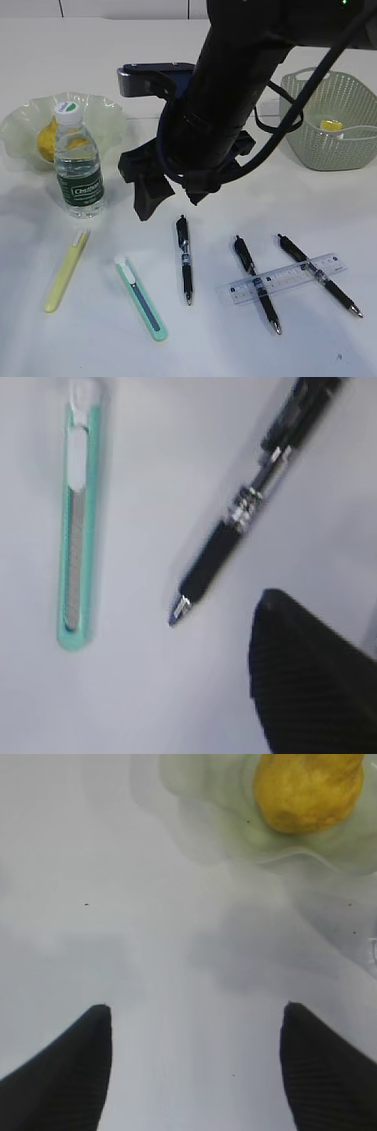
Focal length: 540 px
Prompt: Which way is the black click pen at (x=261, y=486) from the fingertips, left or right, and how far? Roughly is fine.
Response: Roughly 7cm right.

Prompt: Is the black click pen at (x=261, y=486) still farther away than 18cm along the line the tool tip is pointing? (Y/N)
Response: N.

